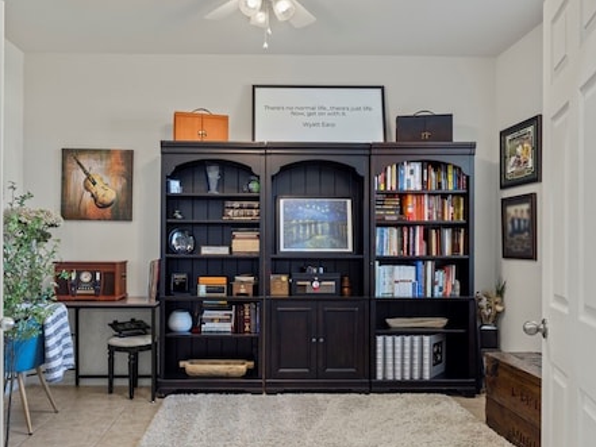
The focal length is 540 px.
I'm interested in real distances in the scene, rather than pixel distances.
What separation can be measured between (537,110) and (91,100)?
11.9 feet

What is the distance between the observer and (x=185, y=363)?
4281 millimetres

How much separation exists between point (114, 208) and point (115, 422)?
6.00ft

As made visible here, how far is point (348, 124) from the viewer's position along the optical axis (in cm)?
469

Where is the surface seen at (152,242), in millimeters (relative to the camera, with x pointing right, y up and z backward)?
(-1271, -165, -4629)

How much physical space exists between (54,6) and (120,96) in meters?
1.06

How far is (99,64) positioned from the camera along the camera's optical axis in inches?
183

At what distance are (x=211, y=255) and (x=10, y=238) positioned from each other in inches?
79.5

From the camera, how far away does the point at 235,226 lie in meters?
4.62

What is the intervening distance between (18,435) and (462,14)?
13.6 ft

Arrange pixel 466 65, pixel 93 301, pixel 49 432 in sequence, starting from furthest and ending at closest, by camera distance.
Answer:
pixel 466 65 > pixel 93 301 > pixel 49 432

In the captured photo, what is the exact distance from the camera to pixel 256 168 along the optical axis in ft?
14.2

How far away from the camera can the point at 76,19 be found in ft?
12.8

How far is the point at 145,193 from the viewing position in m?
4.64

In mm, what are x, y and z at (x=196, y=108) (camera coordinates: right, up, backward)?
(-889, 1002, -4717)

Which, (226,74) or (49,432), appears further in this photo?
(226,74)

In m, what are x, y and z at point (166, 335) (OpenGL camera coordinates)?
(-1.05, -0.90, -4.24)

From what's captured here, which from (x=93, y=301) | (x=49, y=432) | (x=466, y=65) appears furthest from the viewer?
(x=466, y=65)

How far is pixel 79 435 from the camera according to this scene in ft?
10.8

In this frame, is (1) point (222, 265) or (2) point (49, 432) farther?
(1) point (222, 265)

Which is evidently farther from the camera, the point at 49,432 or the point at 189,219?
the point at 189,219

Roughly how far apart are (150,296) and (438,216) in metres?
2.47

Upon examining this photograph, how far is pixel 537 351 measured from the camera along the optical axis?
4.03 meters
